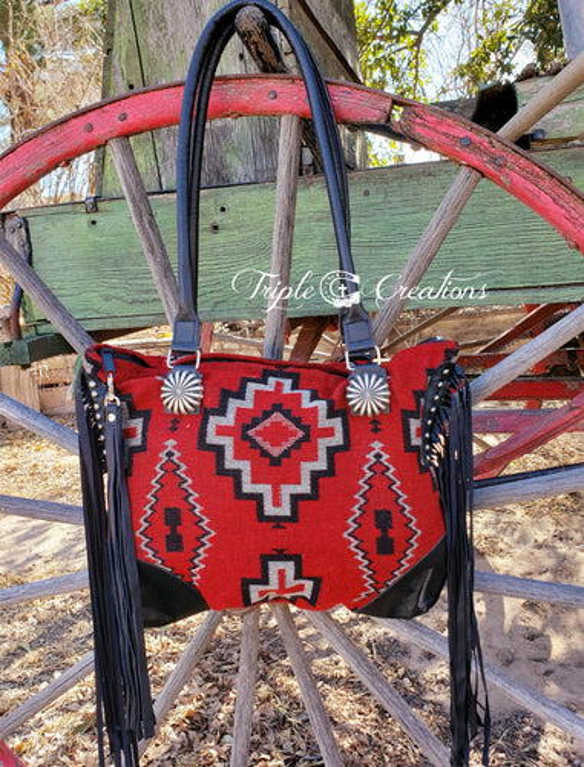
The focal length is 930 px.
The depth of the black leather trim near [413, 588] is one hundred one centimetres.
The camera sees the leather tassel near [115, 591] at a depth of ninety-nine centimetres.
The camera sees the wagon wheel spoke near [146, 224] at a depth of one hundred fourteen centimetres.
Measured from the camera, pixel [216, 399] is ninety-nine centimetres away.
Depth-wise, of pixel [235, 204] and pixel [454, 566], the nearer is pixel [454, 566].
